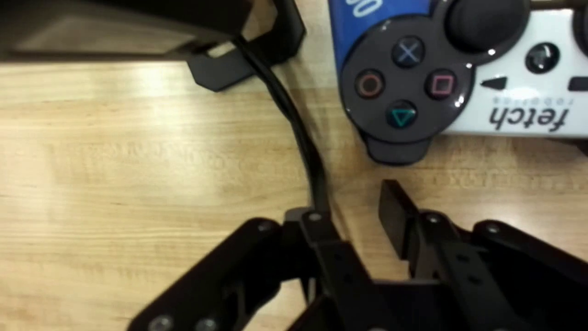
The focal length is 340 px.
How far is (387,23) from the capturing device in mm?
124

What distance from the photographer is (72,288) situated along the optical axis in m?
0.238

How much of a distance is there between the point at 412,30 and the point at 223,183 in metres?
0.131

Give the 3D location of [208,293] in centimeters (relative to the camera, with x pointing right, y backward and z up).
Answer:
(-2.2, -8.7, -3.3)

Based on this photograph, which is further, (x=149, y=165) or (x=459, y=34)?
(x=149, y=165)

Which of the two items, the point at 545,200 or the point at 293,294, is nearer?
the point at 545,200

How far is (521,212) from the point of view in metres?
0.170

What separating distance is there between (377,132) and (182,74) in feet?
0.392

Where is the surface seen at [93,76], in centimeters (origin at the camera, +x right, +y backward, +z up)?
(-12.1, -20.4, 5.4)

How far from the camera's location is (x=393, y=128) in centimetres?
13.5

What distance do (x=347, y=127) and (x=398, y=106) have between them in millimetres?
48

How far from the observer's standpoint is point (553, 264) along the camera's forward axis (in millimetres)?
100

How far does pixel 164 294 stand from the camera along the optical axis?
0.087 m

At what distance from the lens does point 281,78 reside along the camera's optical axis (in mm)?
179

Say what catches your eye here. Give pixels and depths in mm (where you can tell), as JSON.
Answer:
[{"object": "black cable", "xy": [303, 137]}, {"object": "controller", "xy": [452, 78], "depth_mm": 125}, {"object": "speaker", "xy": [137, 23]}]

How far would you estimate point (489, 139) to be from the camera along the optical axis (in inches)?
6.47

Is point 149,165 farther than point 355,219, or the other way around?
point 149,165

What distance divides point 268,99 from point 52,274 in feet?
0.662
